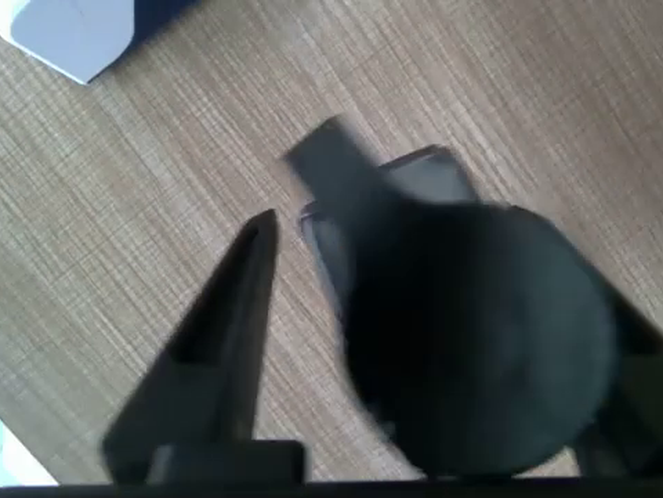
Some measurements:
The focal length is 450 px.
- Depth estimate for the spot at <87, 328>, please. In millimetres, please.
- Along the camera's viewing axis, the spot at <87, 328> is 178 mm out.
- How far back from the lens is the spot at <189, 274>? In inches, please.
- The spot at <189, 274> lies at roughly 6.9 in from the camera.
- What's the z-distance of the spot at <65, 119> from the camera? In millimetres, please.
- From where the picture was taken, the spot at <65, 119> is about 168 mm away.
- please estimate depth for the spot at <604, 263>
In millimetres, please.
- The camera sees the spot at <604, 263> at a depth of 171 mm.
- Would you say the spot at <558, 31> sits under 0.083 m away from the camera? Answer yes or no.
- No.
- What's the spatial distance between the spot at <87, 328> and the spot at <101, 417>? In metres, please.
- The direct distance between the spot at <87, 328> and the spot at <101, 417> works out to 0.036 m.
